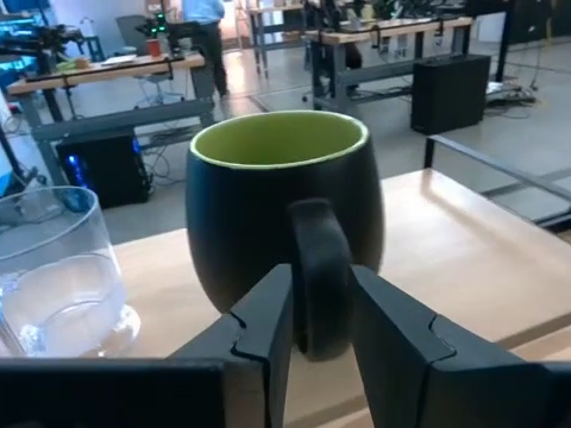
Which lies at a shorter distance from the camera: the surface at (332,63) or the surface at (29,109)?
=> The surface at (29,109), by the look of it.
Find the distance between the surface at (63,162) and the camera. (Unit: m)
=> The camera is 2.25 m from the surface at (63,162).
Which is the more distant of the surface at (138,123) and the surface at (288,27)?
=> Looks like the surface at (288,27).
